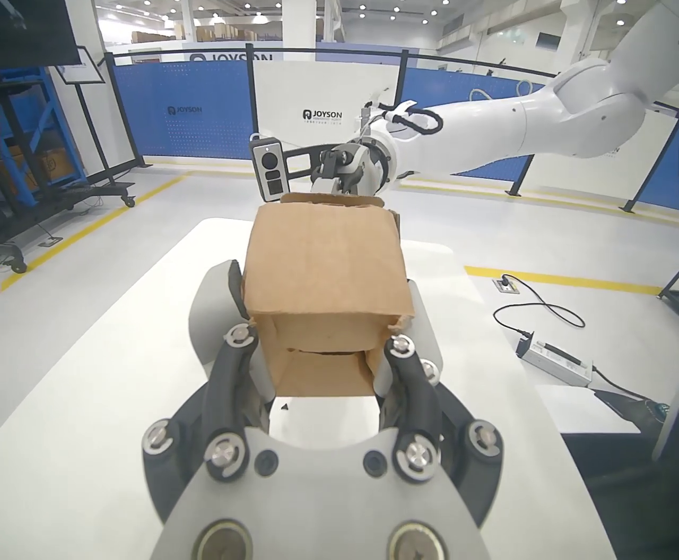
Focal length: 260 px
* **larger camera distance point (592, 376) or point (247, 92):** point (247, 92)
* **point (110, 89) vs point (583, 457) nearer:** point (583, 457)
* **proximity winner point (299, 401) vs point (114, 44):** point (299, 401)
* **dist point (83, 167) to point (299, 401) (feet):** 10.9
* **estimated 3D distance, point (114, 44) to point (592, 376) (feet):** 17.2
* **point (83, 167) z distance from camera (feet):** 7.5
